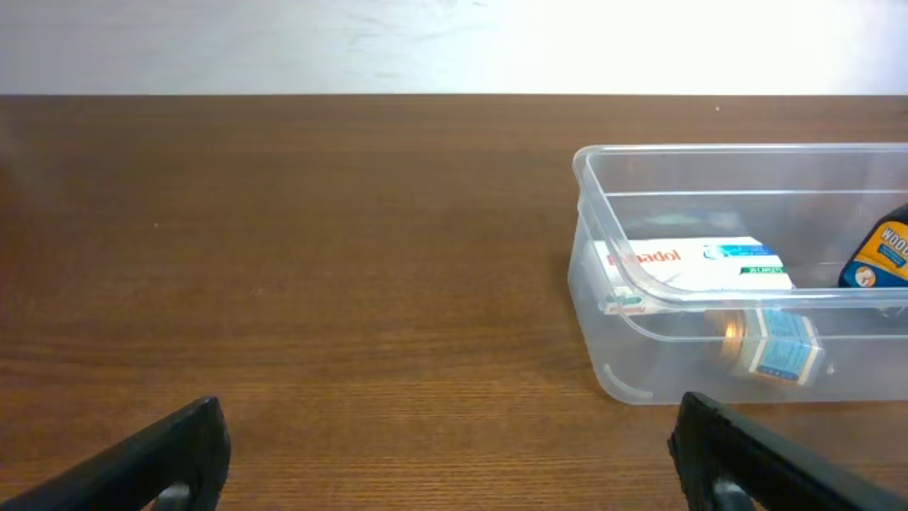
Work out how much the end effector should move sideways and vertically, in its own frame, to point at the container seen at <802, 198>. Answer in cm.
24 centimeters right, 3 centimeters down
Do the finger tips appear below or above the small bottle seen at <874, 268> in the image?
below
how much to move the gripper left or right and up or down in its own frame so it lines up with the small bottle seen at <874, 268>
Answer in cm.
27 centimeters right, 6 centimeters down
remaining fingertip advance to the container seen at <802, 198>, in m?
0.23 meters
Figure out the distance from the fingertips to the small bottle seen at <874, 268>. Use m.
0.33 meters
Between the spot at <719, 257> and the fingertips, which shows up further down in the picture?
the fingertips
